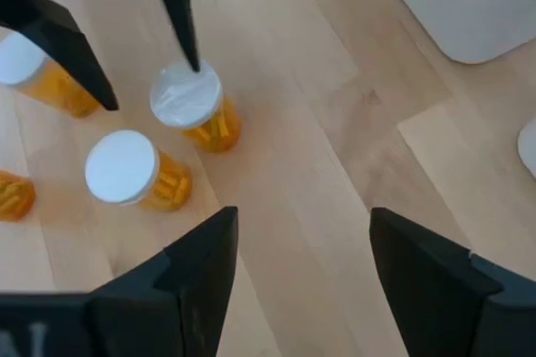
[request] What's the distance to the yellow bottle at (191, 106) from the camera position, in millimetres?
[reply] 208 millimetres.
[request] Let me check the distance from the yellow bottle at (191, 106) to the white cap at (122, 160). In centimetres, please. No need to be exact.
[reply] 5 centimetres.
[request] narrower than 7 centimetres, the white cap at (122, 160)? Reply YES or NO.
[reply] YES.
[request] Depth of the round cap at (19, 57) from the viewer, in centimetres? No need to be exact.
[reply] 25 centimetres.
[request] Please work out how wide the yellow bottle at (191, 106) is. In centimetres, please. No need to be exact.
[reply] 4 centimetres.
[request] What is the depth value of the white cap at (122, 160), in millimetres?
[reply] 211 millimetres.
